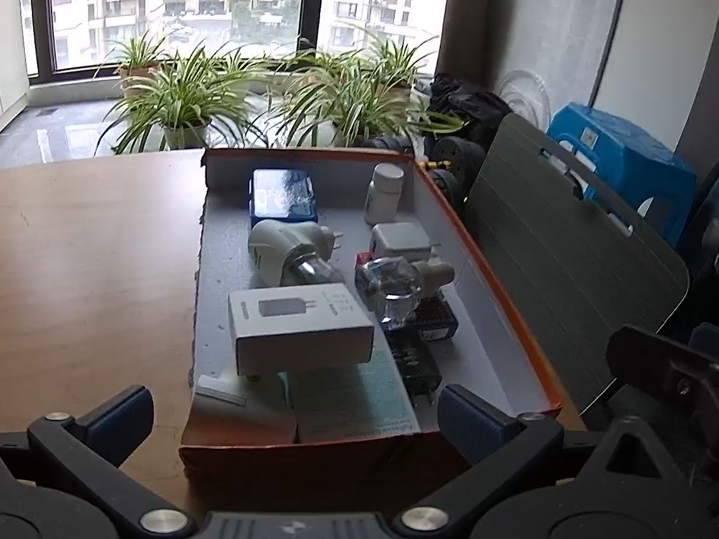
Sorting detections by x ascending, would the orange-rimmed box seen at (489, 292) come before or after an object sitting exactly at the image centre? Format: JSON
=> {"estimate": "after"}
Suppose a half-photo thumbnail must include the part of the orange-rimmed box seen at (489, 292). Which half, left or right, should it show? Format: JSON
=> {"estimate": "right"}
